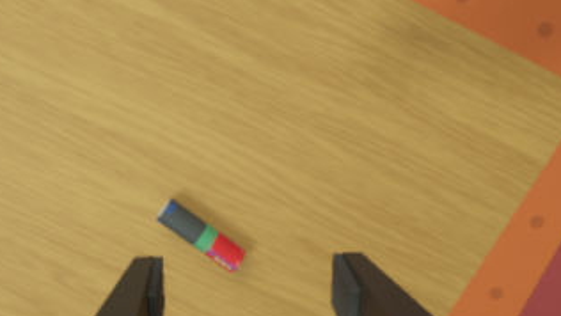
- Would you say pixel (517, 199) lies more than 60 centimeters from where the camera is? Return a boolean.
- false
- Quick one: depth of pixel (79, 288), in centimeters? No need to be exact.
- The depth is 28 centimeters.
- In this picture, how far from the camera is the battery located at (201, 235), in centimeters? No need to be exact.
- Somewhere near 27 centimeters.
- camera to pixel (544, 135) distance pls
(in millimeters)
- Close to 287 millimeters.
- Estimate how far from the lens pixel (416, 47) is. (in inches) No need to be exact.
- Around 11 inches.
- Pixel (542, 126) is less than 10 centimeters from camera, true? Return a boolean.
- false
